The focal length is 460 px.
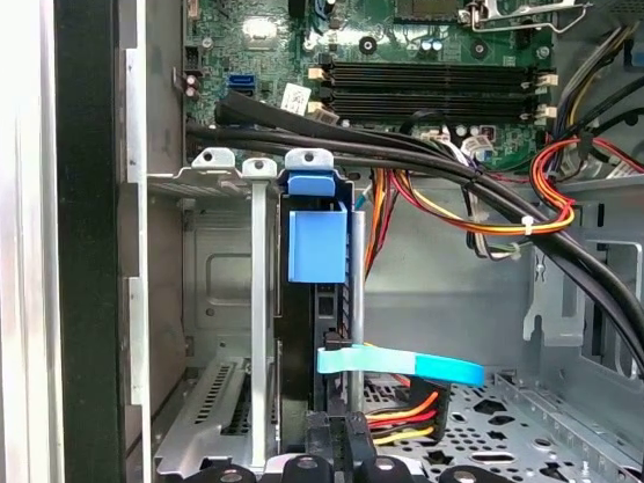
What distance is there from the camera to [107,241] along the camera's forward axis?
0.479ft

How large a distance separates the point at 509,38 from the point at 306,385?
268mm

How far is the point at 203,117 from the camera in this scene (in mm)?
299

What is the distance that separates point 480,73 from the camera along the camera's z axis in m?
0.307

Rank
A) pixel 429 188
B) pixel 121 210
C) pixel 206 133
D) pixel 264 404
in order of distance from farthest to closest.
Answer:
pixel 429 188
pixel 206 133
pixel 264 404
pixel 121 210

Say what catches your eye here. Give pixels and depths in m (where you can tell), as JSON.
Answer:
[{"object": "disk", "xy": [316, 246], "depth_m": 0.168}, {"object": "light blue flat cable", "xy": [401, 366]}]

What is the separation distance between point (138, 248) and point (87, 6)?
79 millimetres

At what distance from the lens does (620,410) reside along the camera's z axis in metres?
0.248

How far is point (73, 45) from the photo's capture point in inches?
5.63

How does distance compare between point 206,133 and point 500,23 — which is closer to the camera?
point 206,133

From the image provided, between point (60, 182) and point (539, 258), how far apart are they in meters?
0.251

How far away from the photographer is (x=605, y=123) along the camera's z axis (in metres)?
0.326

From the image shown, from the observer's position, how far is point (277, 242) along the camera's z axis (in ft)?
0.563

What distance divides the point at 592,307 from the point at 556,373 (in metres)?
0.057

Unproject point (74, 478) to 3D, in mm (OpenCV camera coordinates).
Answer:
(-83, 80, 148)

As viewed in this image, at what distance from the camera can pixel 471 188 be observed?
25.2 cm

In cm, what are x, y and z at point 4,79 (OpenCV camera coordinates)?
(-21.9, -11.2, 30.8)

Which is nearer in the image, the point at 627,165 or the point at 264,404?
the point at 264,404
